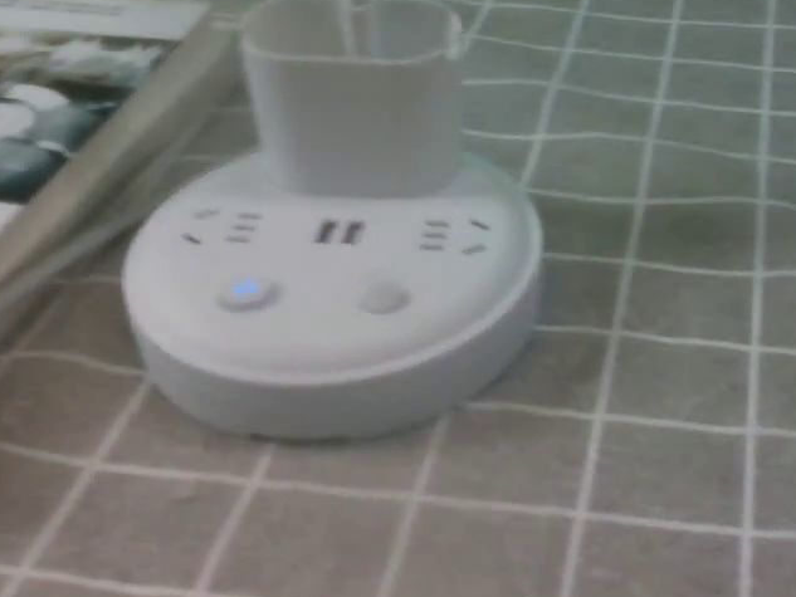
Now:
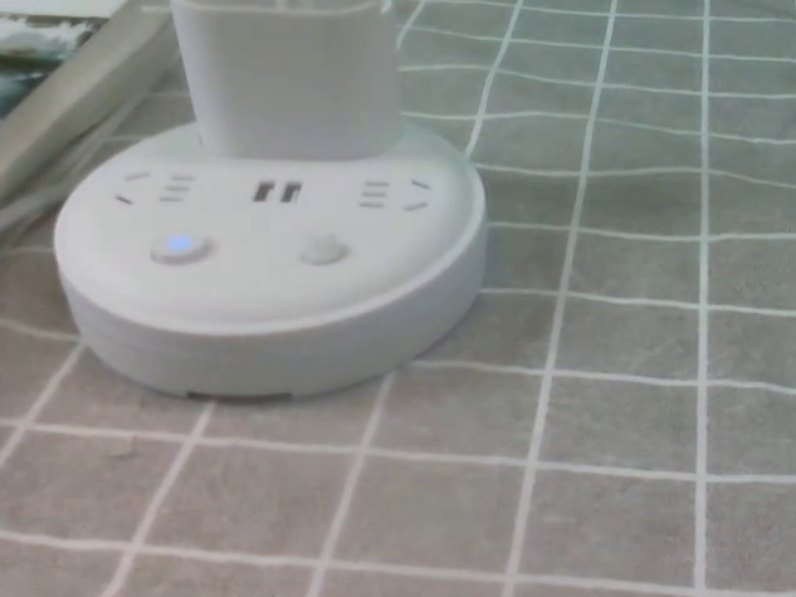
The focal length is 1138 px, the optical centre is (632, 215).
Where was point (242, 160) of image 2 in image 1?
[307, 196]
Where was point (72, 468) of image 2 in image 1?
[142, 509]
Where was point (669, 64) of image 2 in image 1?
[730, 78]
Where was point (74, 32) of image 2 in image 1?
[147, 55]
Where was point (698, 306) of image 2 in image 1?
[750, 347]
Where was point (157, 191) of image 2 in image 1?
[225, 230]
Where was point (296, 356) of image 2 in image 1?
[354, 403]
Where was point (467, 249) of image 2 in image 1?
[522, 295]
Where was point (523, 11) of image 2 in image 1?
[586, 18]
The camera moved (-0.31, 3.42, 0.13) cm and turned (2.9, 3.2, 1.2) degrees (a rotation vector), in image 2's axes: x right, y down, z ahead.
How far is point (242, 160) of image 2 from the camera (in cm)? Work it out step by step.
In image 1: (307, 196)
Lens distortion: small
With the camera's turn undone = (307, 196) rotated by (-2.9, -3.2, -1.2) degrees = (237, 261)
Disparity in y = 261 - 160 = 101 px
Pixels from centre = 261 - 215 = 46 px
Depth = (focal length × move down - pixels from centre × move ahead) / disparity = (1138 × 3.42 - 46 × 0.13) / 101 = (3891.96 - 5.98) / 101 = 3885.98 / 101 = 38.5 cm
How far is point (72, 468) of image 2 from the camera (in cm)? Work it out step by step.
In image 1: (142, 509)
Lens distortion: small
With the camera's turn undone = (142, 509) rotated by (-2.9, -3.2, -1.2) degrees = (64, 591)
Disparity in y = 591 - 468 = 123 px
Pixels from centre = 591 - 215 = 376 px
Depth = (focal length × move down - pixels from centre × move ahead) / disparity = (1138 × 3.42 - 376 × 0.13) / 123 = (3891.96 - 48.88) / 123 = 3843.08 / 123 = 31.2 cm
